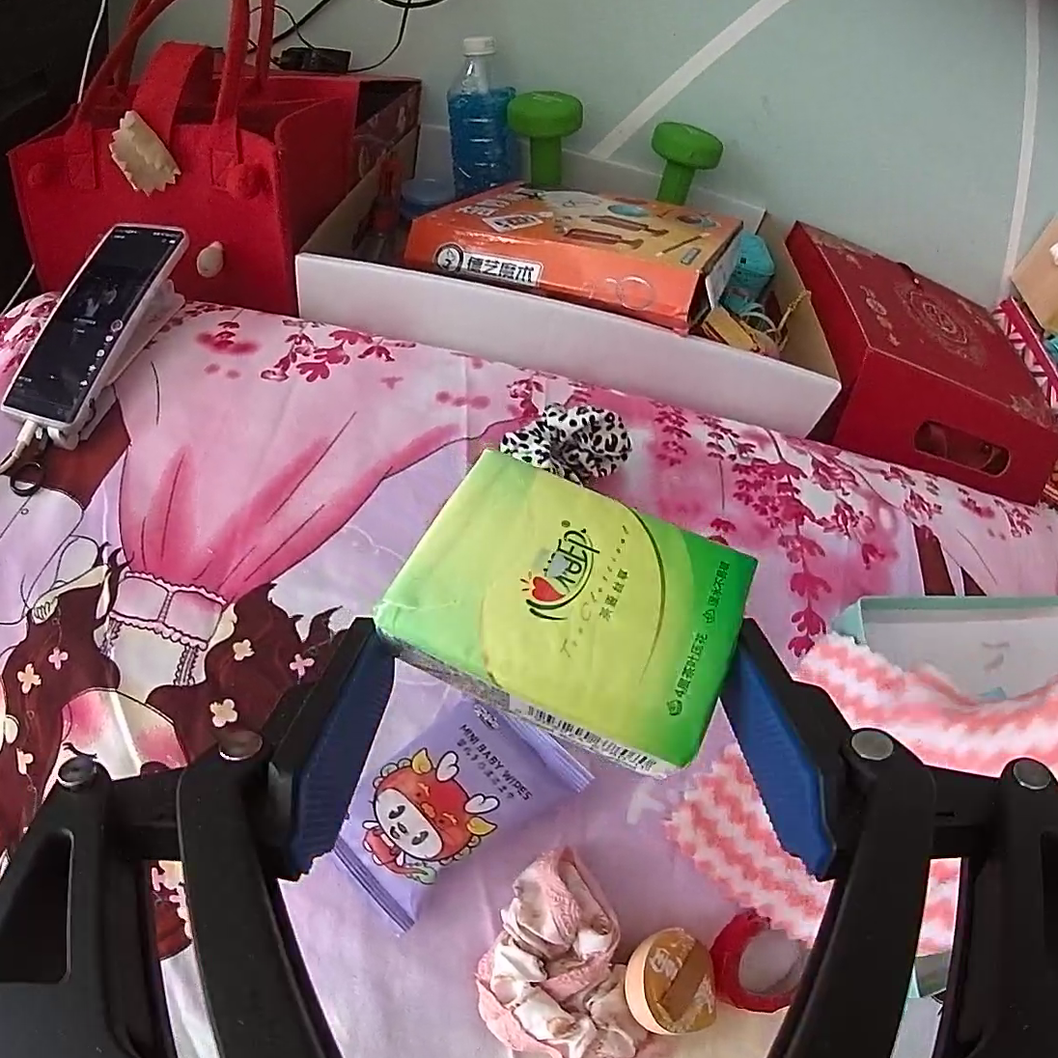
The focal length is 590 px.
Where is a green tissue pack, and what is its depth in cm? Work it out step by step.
Location: (565, 606)
Edge pixels: (416, 548), (723, 676)
Size in pixels = √((723 − 416)² + (676 − 548)²) = 333 px
Actual size ≈ 6.3 cm
Distance = focal length × actual size / size in pixels = 590 × 6.3 / 333 = 11.2 cm
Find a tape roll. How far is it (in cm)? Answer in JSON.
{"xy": [747, 925], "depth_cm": 19.3}
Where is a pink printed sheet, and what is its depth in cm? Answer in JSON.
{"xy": [264, 467], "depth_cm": 30.2}
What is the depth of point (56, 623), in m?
0.210
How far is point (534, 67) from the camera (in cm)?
52.1
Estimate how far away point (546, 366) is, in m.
0.419
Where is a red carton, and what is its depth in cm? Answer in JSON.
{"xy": [940, 393], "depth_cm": 46.8}
